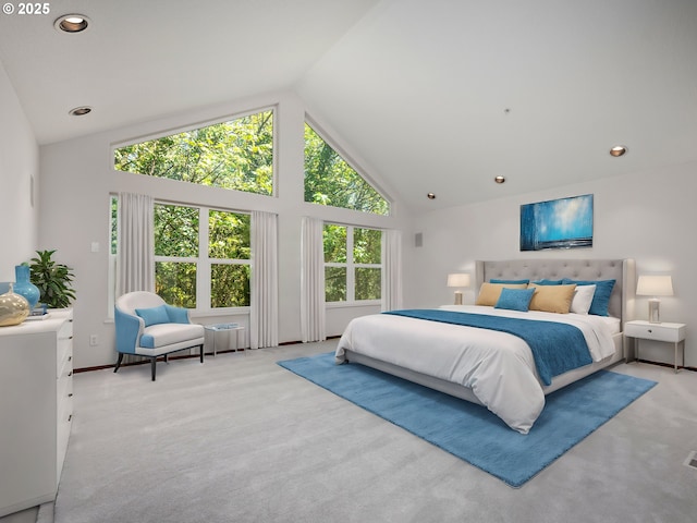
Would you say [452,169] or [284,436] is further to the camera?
[452,169]

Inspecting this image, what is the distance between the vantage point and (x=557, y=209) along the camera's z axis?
16.8ft

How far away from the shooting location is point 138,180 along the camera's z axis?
4.38 meters

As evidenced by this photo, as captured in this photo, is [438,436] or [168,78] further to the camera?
[168,78]

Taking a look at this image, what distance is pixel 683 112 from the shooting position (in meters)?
3.63

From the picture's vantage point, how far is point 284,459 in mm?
2139

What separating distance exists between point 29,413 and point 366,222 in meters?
5.29

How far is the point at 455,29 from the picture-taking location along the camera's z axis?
3594 millimetres

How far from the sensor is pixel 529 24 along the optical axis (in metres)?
3.29

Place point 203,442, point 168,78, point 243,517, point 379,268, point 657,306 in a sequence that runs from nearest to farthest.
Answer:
point 243,517 < point 203,442 < point 168,78 < point 657,306 < point 379,268

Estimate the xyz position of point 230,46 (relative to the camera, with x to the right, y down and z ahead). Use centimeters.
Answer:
(-105, -191, 331)

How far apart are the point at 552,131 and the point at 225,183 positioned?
4.18 meters

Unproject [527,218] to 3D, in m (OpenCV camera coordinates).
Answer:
(2.62, -0.63, 5.45)

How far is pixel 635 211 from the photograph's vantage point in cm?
446

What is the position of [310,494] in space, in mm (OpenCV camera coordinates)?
(-183, 1131, 1812)

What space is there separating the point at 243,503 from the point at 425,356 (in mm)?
1869

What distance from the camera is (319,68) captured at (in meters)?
4.83

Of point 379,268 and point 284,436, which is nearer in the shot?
point 284,436

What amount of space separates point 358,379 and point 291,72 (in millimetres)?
3848

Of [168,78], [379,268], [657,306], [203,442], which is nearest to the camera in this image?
[203,442]

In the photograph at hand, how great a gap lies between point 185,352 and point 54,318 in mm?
2678

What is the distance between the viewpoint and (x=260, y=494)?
1.81 metres

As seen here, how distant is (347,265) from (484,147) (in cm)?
284
